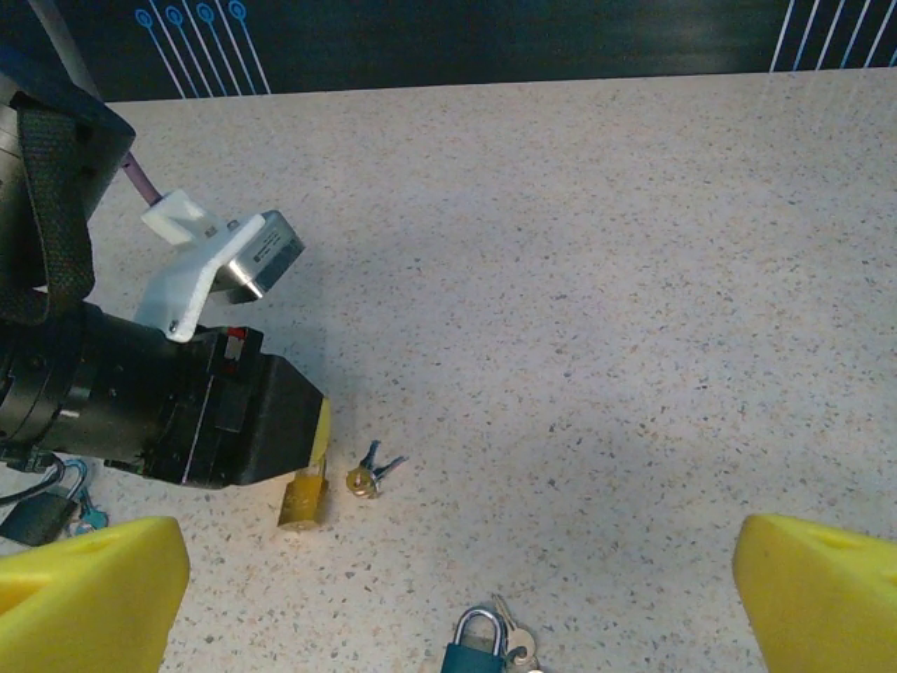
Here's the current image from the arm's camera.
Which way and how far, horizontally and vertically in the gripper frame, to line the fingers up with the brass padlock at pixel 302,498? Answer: 7.9 centimetres to the left and 12.6 centimetres down
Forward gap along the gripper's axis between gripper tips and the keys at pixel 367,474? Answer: about 16.4 centimetres
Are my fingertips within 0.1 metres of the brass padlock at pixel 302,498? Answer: no
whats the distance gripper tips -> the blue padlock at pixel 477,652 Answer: about 16.8 centimetres
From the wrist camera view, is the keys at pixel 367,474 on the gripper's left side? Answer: yes
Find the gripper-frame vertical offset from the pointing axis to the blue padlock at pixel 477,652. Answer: 14.7 centimetres down
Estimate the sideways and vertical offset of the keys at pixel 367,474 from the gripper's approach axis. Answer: 4.6 centimetres to the left and 12.1 centimetres down
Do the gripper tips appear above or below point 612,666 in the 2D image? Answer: above
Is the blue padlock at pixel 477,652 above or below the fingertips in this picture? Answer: below
